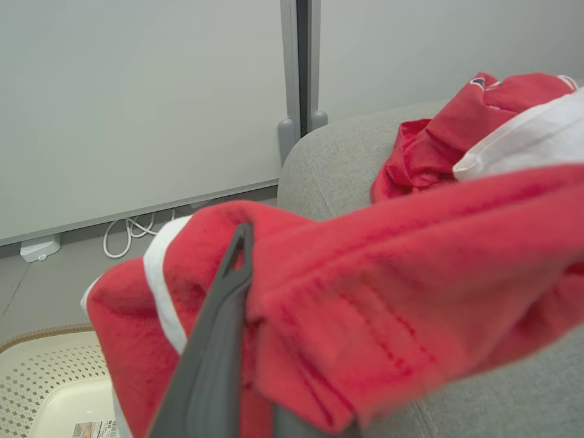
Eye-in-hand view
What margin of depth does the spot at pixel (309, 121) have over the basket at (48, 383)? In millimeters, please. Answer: 253
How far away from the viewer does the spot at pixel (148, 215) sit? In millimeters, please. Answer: 814
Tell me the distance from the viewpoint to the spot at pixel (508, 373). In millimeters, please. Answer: 180
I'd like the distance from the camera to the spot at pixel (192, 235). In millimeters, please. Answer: 103
